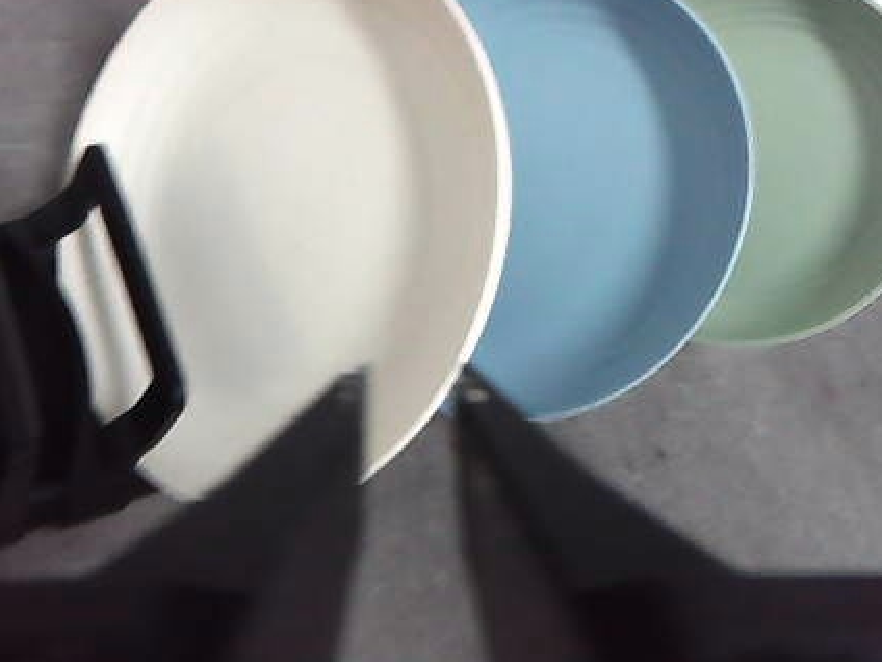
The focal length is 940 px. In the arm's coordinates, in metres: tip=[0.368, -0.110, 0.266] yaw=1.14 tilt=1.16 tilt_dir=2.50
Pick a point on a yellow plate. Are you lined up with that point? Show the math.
Yellow plate: pixel (294, 165)
Going straight down, the gripper lands: below the image
Error right in the image ≈ 0.016 m
Error up in the image ≈ 0.185 m
Image right, in the arm's axes = (cos(yaw), sin(yaw)) = (cos(1.14), sin(1.14)) = (0.418, 0.909)
Image up, in the arm's axes = (-sin(yaw), cos(yaw)) = (-0.909, 0.418)
Move = error right × image right + error up × image up = 0.016 × (0.418, 0.909) + 0.185 × (-0.909, 0.418) = (-0.161, 0.092) m
Target = tip + move = (0.368, -0.110) + (-0.161, 0.092) = (0.207, -0.018) m
Length of the move = √((-0.161)² + 0.092²) = 0.185 m
Lined up (within 0.02 m)? 0.185 ≥ 0.02, so no
